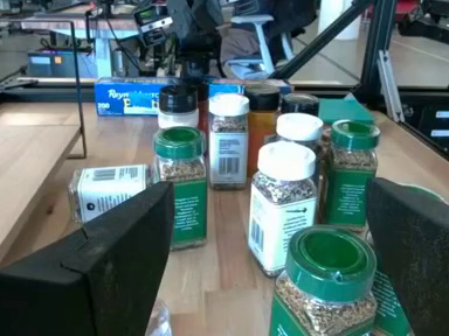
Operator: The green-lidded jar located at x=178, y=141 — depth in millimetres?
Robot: I'd estimate 317 mm.
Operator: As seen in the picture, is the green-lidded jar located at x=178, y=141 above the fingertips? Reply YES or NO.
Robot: YES.
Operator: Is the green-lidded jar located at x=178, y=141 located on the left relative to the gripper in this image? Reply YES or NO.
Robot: YES
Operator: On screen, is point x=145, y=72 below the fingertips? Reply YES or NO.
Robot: NO.
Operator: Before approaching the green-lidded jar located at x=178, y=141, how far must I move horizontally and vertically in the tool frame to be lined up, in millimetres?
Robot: You'd move 59 mm to the left and 63 mm down.
